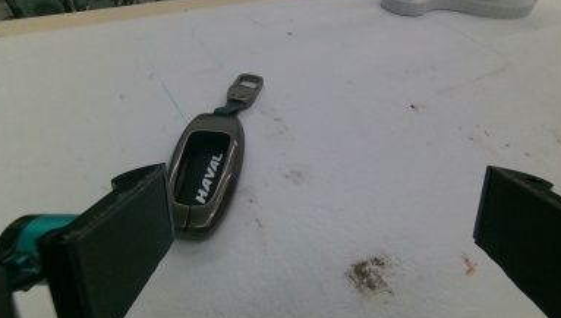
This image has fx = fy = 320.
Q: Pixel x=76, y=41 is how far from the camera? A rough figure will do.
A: From the viewpoint of this photo, pixel x=76, y=41 is 297 mm away.
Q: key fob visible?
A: Yes.
